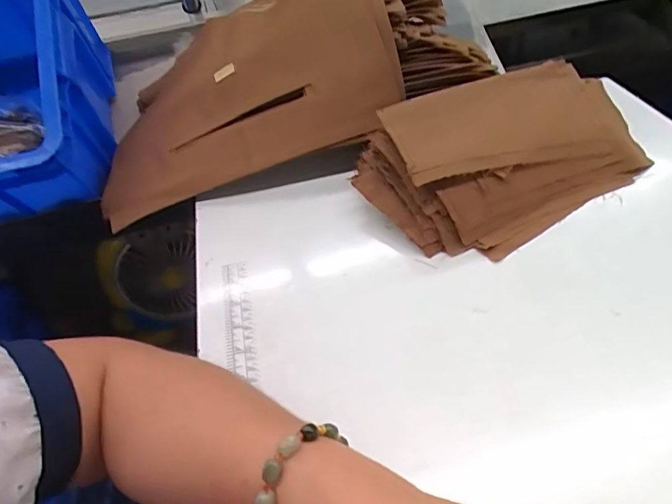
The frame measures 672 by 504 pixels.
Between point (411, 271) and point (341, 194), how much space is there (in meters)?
0.125

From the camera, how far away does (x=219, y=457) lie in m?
0.256

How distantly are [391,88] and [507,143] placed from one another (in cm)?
15.4

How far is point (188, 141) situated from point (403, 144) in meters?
0.252

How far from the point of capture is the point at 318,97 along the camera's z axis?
51.3 centimetres

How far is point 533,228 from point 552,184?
4.7 cm

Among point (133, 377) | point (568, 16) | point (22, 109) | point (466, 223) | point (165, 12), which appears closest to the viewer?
point (133, 377)

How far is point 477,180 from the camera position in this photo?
1.367ft

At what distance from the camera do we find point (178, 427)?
0.885ft

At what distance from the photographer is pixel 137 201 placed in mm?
519

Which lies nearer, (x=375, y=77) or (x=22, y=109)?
(x=375, y=77)

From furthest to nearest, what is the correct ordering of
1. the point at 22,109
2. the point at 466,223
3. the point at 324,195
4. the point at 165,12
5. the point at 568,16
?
the point at 568,16 > the point at 165,12 > the point at 22,109 > the point at 324,195 > the point at 466,223

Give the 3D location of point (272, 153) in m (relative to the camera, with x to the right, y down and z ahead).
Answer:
(-0.067, -0.105, 0.501)

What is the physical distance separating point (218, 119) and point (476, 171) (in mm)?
301

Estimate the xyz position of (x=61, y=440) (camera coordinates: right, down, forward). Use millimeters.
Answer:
(-157, 108, 274)

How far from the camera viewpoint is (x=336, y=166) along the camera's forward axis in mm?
514

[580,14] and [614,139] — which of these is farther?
[580,14]

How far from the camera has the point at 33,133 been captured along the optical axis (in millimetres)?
577

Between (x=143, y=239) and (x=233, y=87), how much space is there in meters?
0.327

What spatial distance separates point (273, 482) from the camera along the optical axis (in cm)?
23.1

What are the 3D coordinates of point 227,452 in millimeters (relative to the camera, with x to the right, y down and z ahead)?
(-58, 107, 253)

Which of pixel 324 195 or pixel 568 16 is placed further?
pixel 568 16

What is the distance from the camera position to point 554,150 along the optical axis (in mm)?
438
